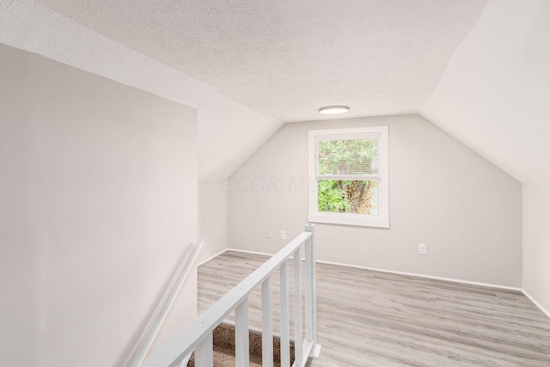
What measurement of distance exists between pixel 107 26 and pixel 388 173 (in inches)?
123

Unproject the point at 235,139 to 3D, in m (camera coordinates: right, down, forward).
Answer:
(-0.47, -0.53, 3.27)

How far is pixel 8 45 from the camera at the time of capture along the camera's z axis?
43.2 inches

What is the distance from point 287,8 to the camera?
113 cm

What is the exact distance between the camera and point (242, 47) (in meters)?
1.50

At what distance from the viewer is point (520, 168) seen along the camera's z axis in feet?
7.89

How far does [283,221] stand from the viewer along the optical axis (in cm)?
396

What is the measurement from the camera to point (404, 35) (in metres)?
1.37

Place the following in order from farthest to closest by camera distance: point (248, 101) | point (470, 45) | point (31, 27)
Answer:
point (248, 101) > point (470, 45) > point (31, 27)

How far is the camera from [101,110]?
1.49m

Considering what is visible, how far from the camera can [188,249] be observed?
2.16m

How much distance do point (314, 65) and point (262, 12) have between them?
685mm

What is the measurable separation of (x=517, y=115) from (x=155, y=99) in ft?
7.42

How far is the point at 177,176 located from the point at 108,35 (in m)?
0.99

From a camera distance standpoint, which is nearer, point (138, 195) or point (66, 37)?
point (66, 37)

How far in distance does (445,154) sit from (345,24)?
2.51 m

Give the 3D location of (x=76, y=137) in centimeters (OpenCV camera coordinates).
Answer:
(-101, -23, 137)

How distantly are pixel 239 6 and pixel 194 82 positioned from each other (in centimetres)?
100

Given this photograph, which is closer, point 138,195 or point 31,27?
point 31,27

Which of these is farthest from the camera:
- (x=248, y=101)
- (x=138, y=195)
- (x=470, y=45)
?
(x=248, y=101)

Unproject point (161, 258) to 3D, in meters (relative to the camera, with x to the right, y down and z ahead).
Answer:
(-0.80, 0.52, 1.90)

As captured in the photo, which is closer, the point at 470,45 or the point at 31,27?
the point at 31,27

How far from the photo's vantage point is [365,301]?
2643 mm
